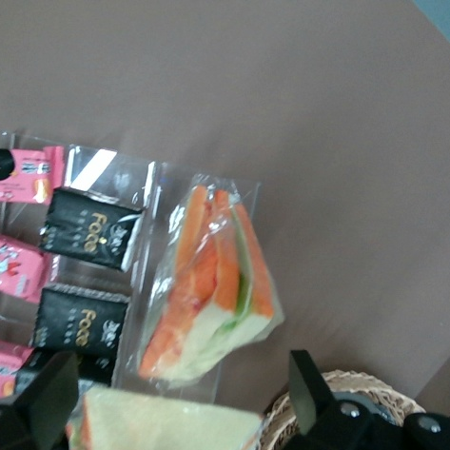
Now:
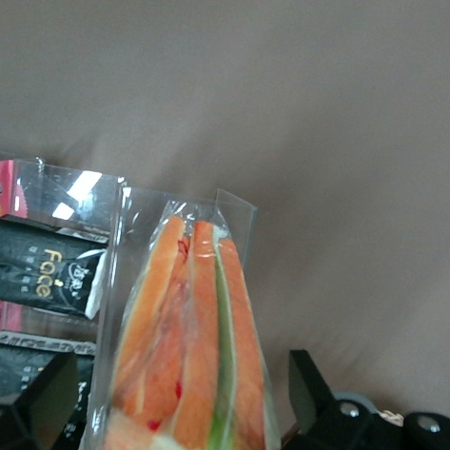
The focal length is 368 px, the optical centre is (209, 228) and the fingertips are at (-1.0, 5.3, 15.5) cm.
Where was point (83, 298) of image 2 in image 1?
[120, 253]
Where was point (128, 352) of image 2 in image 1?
[179, 260]
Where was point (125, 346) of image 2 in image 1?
[176, 257]
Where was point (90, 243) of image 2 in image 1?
[128, 210]
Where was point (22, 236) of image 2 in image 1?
[76, 202]
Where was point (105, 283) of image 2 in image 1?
[137, 243]
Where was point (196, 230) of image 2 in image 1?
[216, 196]
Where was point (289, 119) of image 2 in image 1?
[286, 122]
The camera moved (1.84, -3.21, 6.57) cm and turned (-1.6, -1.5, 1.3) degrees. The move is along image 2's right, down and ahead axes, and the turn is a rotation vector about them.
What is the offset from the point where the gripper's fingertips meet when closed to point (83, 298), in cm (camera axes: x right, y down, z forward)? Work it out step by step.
Same point in image 1: (120, 253)
Lens distortion: small
Without the rotation = (120, 253) rotated by (1.6, 1.5, -1.3) degrees = (131, 244)
Disparity in y = 244 − 298 = -54 px
Pixels from centre = 244 − 228 = 16 px
Depth = (focal length × move down − pixels from centre × move ahead) / disparity = (368 × (-3.21) − 16 × 6.57) / (-54) = (-1181.28 − 105.12) / (-54) = -1286.4 / (-54) = 23.8 cm
Right of the camera = (x − centre x) × depth / focal length = (83 − 209) × 23.8 / 368 = -8.1 cm
Down from the camera = (y − centre y) × depth / focal length = (298 − 228) × 23.8 / 368 = 4.5 cm
Offset = (right, down, depth) − fingertips = (-8.1, 4.5, 23.8) − (-1.0, 5.3, 15.5) = (-7.1, -0.8, 8.3) cm
Would closing now pinch that exact spot? no
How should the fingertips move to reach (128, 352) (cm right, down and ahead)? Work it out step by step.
Same point in image 1: (179, 260)
Lens distortion: small
Without the rotation = (179, 260) rotated by (1.6, 1.5, -1.3) degrees = (189, 250)
Disparity in y = 250 − 352 = -102 px
Pixels from centre = 250 − 228 = 22 px
Depth = (focal length × move down − pixels from centre × move ahead) / disparity = (368 × (-3.21) − 22 × 6.57) / (-102) = (-1181.28 − 144.54) / (-102) = -1325.82 / (-102) = 13.0 cm
Right of the camera = (x − centre x) × depth / focal length = (128 − 209) × 13.0 / 368 = -2.9 cm
Down from the camera = (y − centre y) × depth / focal length = (352 − 228) × 13.0 / 368 = 4.4 cm
Offset = (right, down, depth) − fingertips = (-2.9, 4.4, 13.0) − (-1.0, 5.3, 15.5) = (-1.9, -0.9, -2.5) cm
Would closing now pinch that exact spot? maybe
